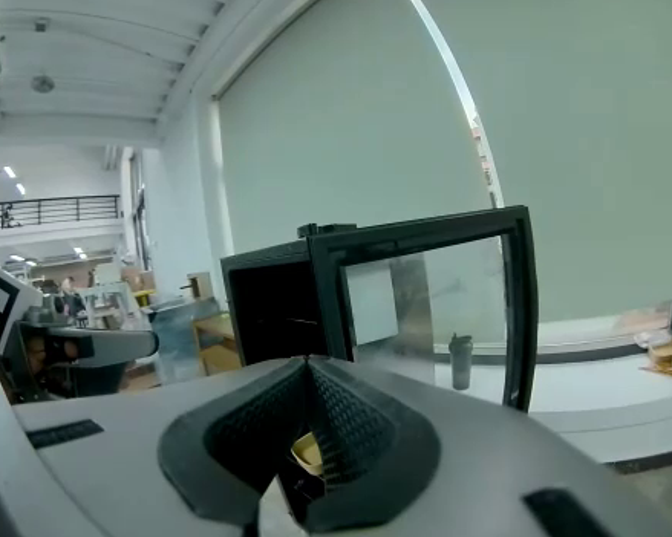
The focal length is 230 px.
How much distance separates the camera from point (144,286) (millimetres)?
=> 3252 millimetres
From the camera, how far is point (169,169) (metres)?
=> 2.053 metres
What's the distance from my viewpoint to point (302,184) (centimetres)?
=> 130.0 centimetres
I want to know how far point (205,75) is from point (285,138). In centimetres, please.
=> 121.4 centimetres
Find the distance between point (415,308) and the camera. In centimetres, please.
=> 34.0 centimetres
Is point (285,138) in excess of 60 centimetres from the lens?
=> yes
